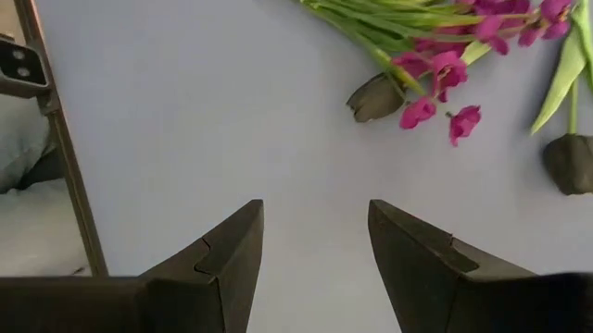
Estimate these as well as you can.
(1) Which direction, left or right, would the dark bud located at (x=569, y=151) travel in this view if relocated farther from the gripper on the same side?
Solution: Right
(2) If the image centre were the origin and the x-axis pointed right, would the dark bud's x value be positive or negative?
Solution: Positive
